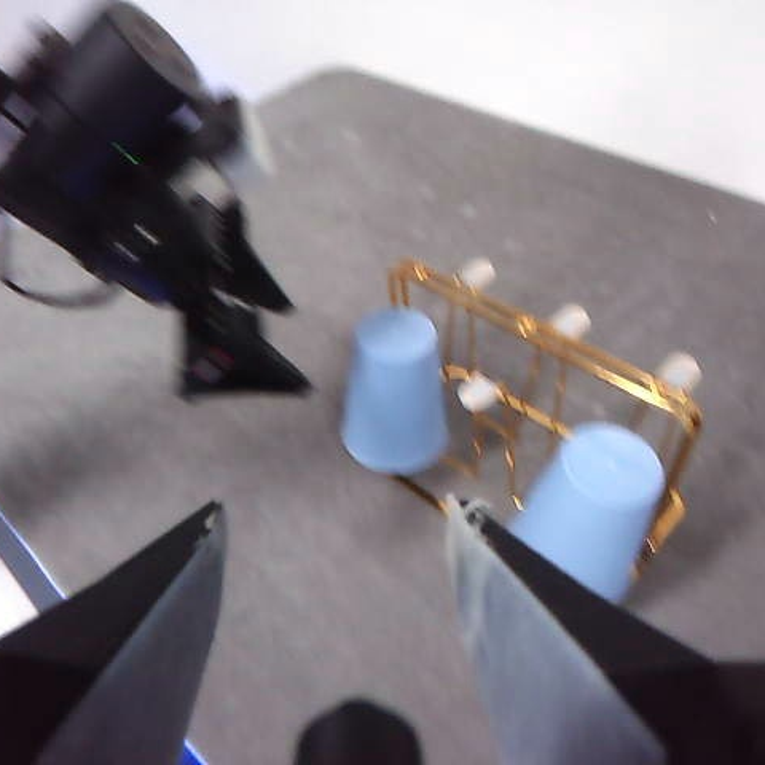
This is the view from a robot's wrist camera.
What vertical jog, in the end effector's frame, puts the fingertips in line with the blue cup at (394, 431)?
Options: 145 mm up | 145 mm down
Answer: 145 mm down
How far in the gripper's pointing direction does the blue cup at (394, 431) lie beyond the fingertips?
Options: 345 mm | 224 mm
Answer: 345 mm
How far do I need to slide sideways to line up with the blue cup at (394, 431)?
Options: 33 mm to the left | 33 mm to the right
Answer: 33 mm to the right
